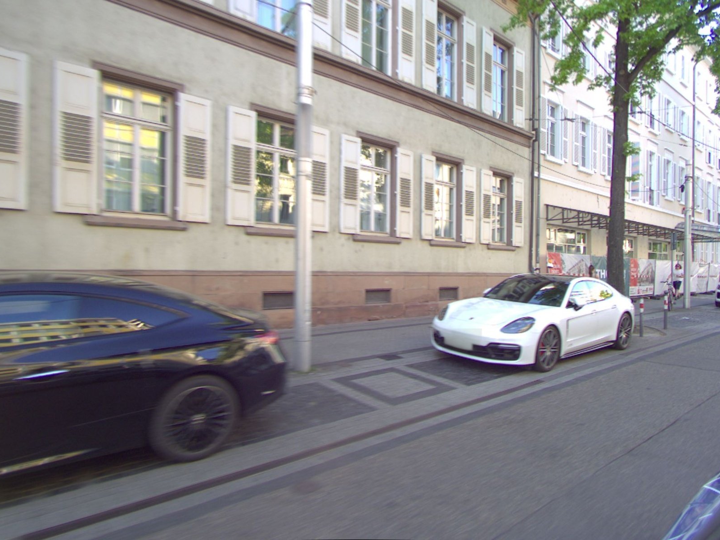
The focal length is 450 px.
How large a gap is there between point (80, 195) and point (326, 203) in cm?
497

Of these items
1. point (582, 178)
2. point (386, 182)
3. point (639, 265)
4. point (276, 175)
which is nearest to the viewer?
point (386, 182)

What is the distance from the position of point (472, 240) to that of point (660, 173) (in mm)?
17870

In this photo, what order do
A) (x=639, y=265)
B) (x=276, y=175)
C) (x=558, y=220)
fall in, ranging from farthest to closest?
(x=639, y=265), (x=558, y=220), (x=276, y=175)

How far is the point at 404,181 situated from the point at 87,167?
24.6 feet

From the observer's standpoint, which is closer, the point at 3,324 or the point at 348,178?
the point at 3,324

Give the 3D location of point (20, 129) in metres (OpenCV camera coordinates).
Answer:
(-5.26, -2.09, 6.88)

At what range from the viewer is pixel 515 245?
15672mm

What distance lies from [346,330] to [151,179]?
195 inches

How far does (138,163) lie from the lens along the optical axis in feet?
28.4

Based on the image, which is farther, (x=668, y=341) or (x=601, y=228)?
(x=601, y=228)

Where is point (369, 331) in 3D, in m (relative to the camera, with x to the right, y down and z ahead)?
(0.21, 1.29, 9.80)

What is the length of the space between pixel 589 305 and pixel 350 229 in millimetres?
5566

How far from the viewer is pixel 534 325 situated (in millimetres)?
6673

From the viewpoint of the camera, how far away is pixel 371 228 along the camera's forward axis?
11.8m

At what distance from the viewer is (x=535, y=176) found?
648 inches

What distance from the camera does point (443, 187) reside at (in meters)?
15.8

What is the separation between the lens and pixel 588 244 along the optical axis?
780 inches

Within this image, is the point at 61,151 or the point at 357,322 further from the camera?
the point at 357,322

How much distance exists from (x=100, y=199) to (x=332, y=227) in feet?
16.0

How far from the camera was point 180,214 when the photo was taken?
8423mm

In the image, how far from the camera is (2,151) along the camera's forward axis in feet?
22.1

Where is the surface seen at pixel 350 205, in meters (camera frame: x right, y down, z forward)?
(-0.23, -1.53, 11.02)
